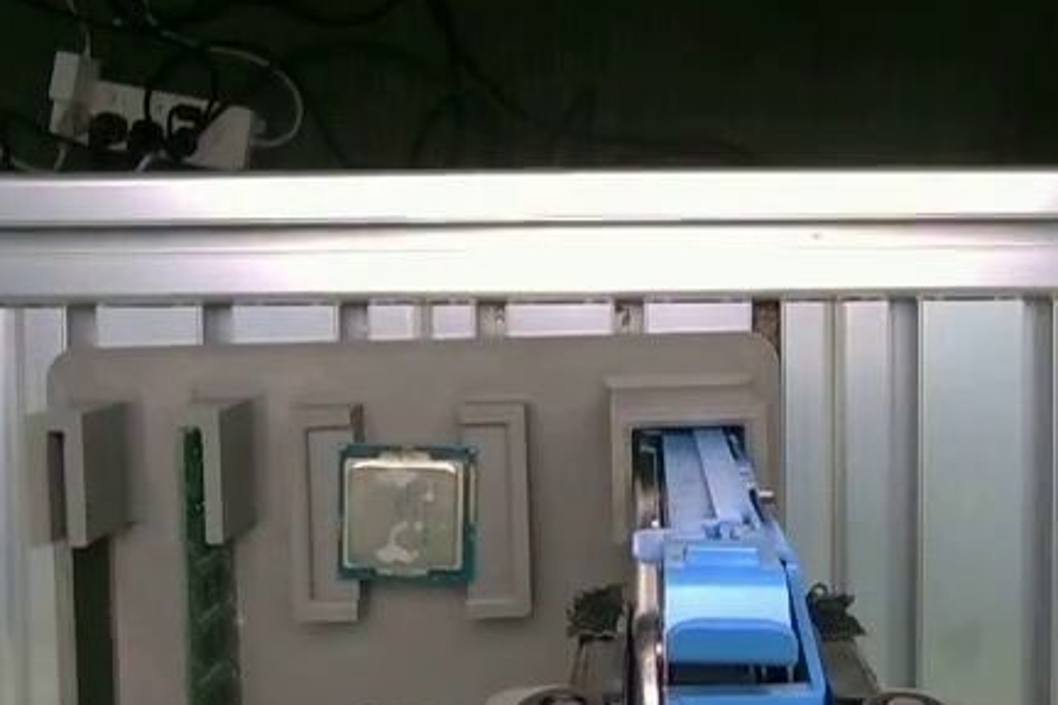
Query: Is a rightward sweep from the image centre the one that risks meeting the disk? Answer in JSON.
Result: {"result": "yes"}
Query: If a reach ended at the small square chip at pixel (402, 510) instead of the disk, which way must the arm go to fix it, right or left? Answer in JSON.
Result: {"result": "right"}
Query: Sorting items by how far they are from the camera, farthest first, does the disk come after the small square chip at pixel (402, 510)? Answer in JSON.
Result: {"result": "yes"}
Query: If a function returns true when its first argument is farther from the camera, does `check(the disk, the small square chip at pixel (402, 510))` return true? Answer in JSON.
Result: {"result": "no"}
